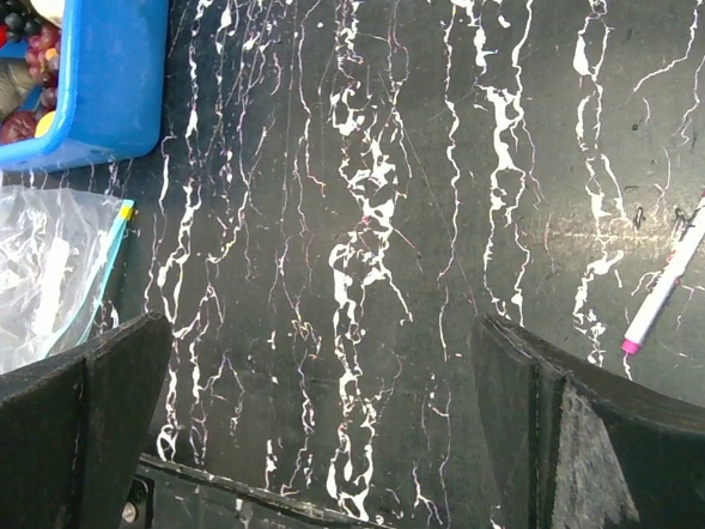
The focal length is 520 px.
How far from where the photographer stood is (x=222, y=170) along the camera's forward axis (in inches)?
19.92

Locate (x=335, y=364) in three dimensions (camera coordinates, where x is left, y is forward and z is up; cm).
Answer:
(1.4, 42.3, -8.1)

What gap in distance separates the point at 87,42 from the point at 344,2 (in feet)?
0.752

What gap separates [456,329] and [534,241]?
82mm

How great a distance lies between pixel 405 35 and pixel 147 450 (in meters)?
0.381

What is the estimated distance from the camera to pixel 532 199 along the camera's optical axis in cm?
35.4

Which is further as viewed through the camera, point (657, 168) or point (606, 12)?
point (606, 12)

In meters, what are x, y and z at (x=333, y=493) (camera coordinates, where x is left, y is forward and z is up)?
(0.015, 0.416, -0.184)

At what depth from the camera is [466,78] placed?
1.263ft

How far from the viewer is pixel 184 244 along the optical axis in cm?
52.4

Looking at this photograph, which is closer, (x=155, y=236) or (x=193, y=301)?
(x=193, y=301)

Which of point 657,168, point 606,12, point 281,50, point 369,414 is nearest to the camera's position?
point 657,168

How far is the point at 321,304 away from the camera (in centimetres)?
43.5

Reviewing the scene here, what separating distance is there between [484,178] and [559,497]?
306 millimetres

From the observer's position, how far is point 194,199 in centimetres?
52.2

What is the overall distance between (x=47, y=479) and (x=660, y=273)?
1.081 ft

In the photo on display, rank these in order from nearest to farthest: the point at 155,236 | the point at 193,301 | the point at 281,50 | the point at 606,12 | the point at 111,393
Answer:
1. the point at 111,393
2. the point at 606,12
3. the point at 281,50
4. the point at 193,301
5. the point at 155,236

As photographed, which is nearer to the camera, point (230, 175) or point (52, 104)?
point (230, 175)

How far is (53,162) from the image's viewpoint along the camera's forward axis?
0.563m

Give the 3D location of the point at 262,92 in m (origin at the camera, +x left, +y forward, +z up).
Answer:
(0.084, 0.486, 0.161)

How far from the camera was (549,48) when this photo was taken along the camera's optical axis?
0.356 meters

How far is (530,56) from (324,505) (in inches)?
14.76

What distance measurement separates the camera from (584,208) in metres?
0.337
